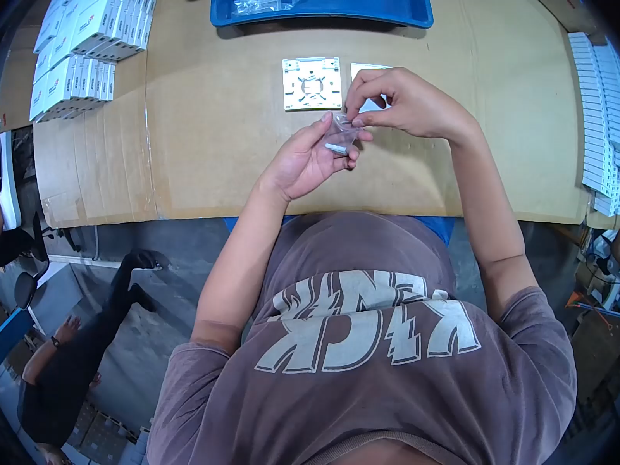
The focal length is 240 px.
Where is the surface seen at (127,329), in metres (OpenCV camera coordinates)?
(-1.738, 0.916, 1.644)

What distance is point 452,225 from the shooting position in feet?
1.530

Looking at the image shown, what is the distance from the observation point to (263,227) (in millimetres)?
351

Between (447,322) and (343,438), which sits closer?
(343,438)

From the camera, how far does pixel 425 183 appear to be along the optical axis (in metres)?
0.373

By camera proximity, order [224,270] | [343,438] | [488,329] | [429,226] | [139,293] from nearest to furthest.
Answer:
1. [343,438]
2. [488,329]
3. [224,270]
4. [429,226]
5. [139,293]

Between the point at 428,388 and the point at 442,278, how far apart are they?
0.190m

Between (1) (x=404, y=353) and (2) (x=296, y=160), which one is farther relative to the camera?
(2) (x=296, y=160)

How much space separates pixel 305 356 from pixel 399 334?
9.7cm

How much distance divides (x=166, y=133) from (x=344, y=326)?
42.5 cm

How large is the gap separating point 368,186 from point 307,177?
0.103 m

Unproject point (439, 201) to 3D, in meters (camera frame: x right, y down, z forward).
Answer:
(0.234, -0.058, 0.385)

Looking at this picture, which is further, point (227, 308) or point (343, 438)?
point (227, 308)

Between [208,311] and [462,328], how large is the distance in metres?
0.356

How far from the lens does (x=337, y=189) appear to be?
381 mm

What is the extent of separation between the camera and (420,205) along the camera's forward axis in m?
0.389

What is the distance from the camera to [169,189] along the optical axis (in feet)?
1.289

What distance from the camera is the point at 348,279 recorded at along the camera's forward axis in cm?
27.2

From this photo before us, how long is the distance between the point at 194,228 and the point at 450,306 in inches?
52.43

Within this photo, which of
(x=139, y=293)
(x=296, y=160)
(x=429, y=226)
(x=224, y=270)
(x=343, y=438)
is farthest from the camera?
(x=139, y=293)

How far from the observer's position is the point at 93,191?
385mm

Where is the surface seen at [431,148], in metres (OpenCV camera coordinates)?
(0.207, -0.143, 0.351)

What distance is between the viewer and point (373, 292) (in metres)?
0.255
